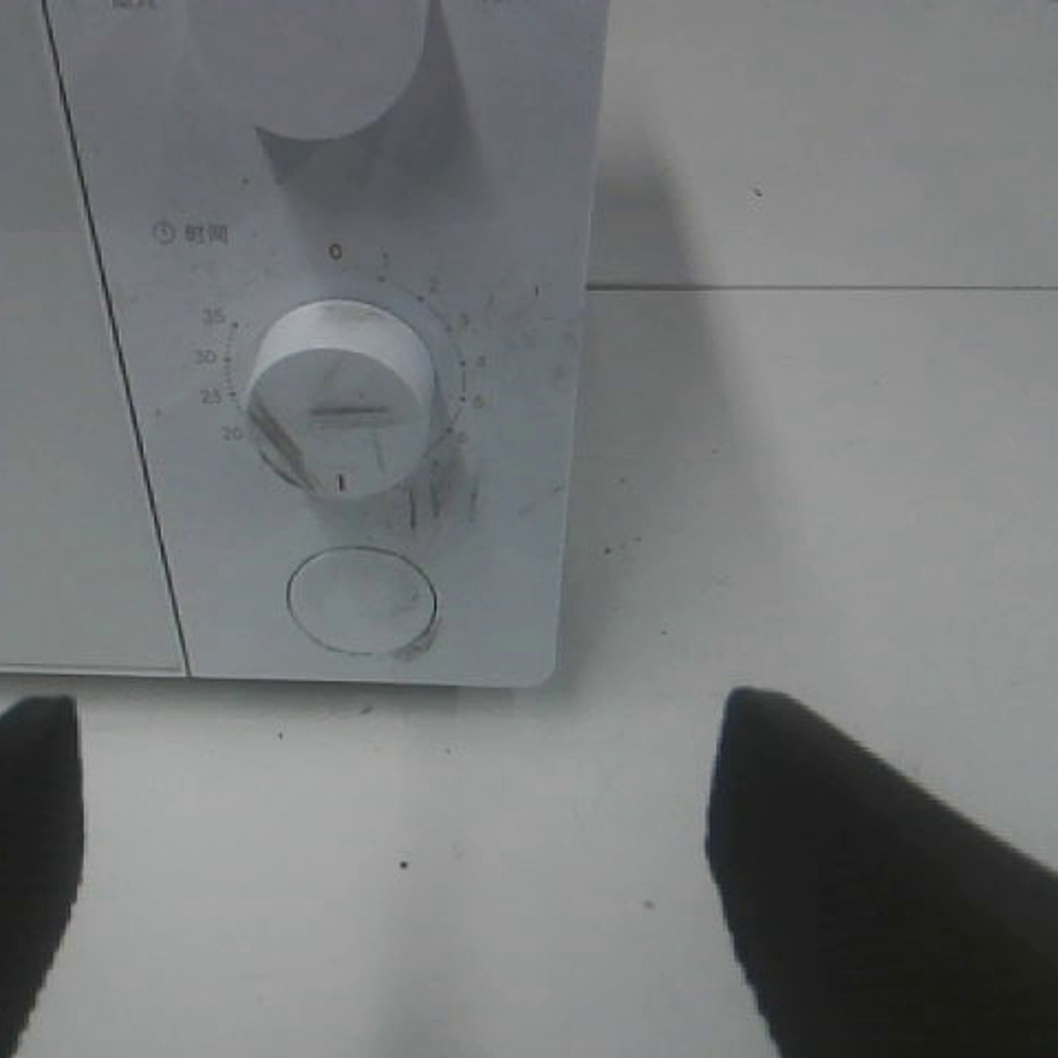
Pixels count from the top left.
gripper aperture needed for the round door button? (Unit: centimetres) Round it.
Answer: Best guess: 4 cm.
distance camera the round door button
(Unit: centimetres) Round it.
Answer: I'd say 26 cm.
